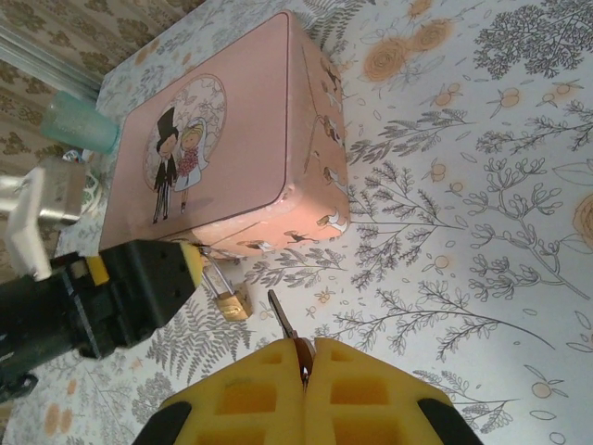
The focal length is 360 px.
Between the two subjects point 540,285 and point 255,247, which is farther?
point 255,247

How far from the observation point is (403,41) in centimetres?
32.3

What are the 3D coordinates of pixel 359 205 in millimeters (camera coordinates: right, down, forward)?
(50, -14, 299)

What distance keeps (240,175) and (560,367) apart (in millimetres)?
229

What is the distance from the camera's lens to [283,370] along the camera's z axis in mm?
74

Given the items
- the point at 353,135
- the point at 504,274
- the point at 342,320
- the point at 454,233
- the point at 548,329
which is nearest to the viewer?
the point at 548,329

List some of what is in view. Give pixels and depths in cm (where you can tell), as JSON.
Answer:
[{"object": "padlock", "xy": [231, 302], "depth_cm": 32.4}, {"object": "key", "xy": [283, 314]}]

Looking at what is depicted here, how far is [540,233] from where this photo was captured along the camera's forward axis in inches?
8.59

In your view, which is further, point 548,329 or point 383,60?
point 383,60

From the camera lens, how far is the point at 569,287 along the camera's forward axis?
20.2 centimetres

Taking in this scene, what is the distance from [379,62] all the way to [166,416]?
340 millimetres

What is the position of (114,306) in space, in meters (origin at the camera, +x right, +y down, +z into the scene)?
(-0.112, 0.051, 0.218)

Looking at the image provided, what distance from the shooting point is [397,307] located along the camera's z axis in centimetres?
25.6

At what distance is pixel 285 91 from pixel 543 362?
0.773 ft

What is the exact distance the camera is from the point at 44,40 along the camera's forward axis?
697mm

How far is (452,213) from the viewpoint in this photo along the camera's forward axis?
0.829 feet

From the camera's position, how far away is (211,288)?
32.7 cm

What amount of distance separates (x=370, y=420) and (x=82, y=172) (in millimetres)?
254
